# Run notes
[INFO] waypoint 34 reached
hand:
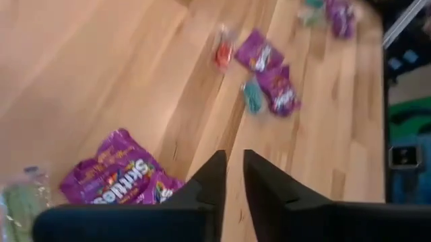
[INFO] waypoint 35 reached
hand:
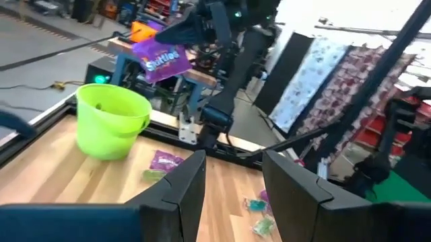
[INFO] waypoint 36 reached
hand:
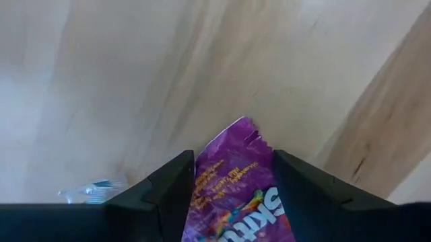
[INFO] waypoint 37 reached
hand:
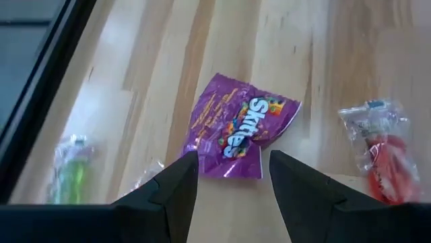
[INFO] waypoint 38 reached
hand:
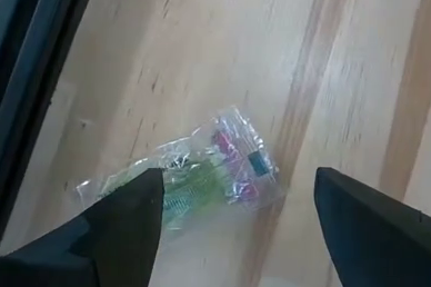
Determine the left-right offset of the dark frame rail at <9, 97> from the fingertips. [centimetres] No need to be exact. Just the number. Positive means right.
-8
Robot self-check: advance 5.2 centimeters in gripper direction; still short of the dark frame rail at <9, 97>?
No.
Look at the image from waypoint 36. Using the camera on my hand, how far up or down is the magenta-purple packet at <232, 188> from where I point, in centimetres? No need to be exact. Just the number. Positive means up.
-1
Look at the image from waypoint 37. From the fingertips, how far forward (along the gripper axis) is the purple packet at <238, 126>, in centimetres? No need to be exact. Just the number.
5
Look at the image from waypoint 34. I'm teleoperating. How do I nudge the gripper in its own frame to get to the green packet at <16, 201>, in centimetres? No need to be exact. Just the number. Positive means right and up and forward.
-17, -7, +5
